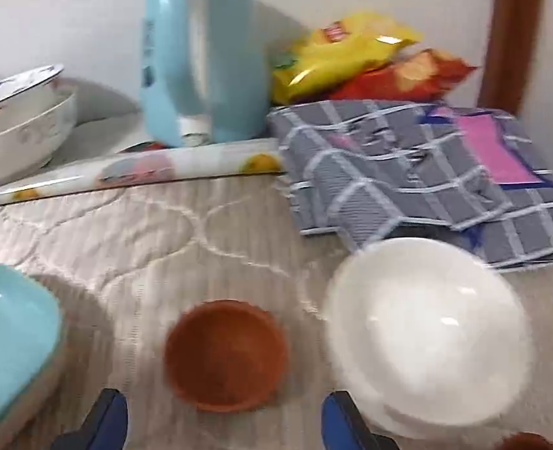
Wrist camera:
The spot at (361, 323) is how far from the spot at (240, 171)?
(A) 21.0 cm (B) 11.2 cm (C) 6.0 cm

A

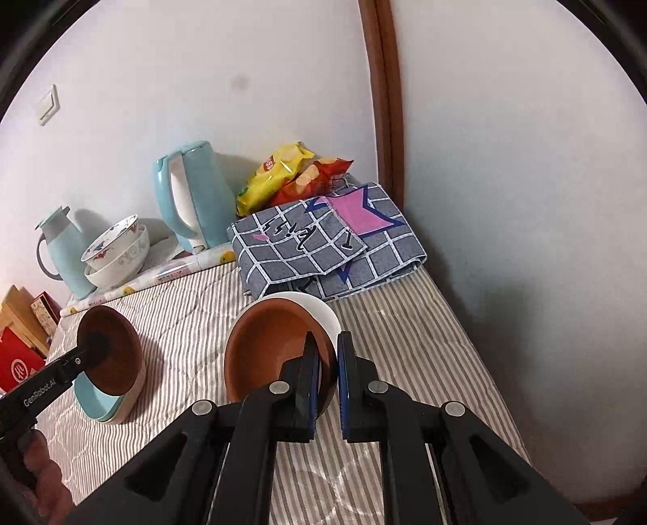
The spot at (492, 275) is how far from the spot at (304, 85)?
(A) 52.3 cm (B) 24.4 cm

A

